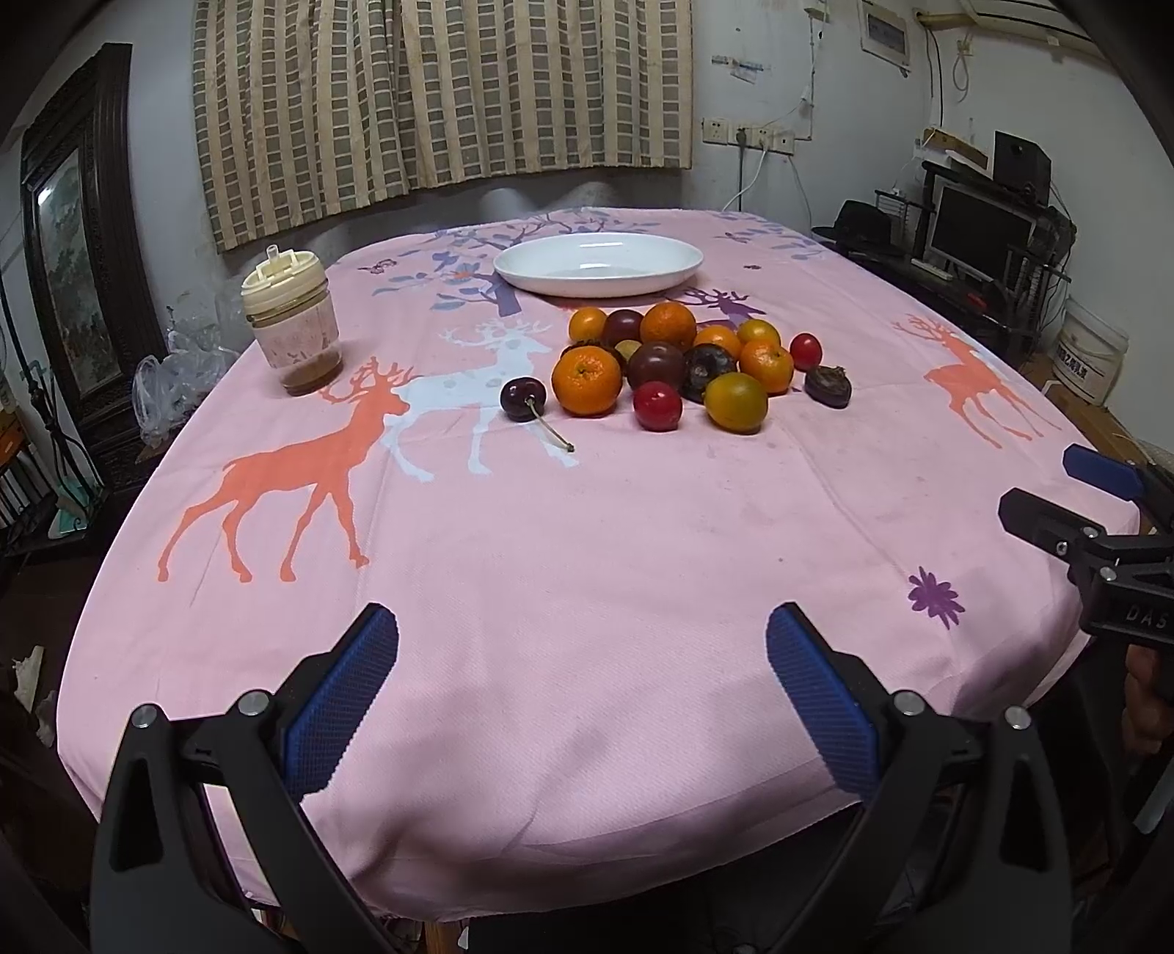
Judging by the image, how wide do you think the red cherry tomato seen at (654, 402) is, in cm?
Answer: 2.9
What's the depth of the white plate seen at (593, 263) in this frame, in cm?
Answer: 54.6
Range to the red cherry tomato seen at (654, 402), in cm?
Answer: 26.2
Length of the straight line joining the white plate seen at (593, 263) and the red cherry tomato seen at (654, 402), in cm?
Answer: 37.4
